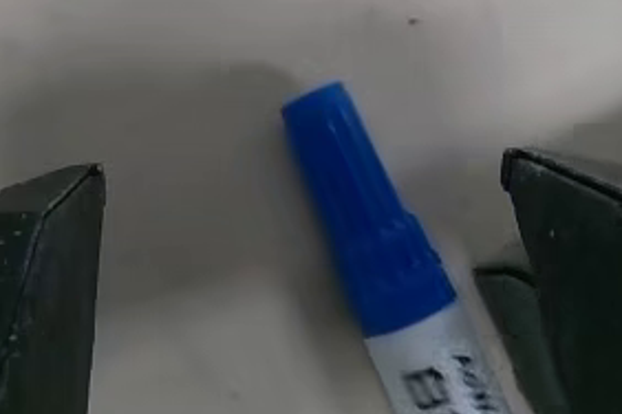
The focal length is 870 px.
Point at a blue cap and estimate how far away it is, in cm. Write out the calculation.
Location: (389, 265)
Edge pixels: (307, 93), (414, 323)
Apparent size = sqrt((414 - 307)**2 + (323 - 93)**2) = 254 px
Real size ~ 3.2 cm
Distance from the camera = focal length * real size / apparent size = 870 * 3.2 / 254 = 11.0 cm
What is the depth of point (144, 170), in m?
0.113
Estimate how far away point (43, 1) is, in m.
0.116
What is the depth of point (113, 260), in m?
0.110
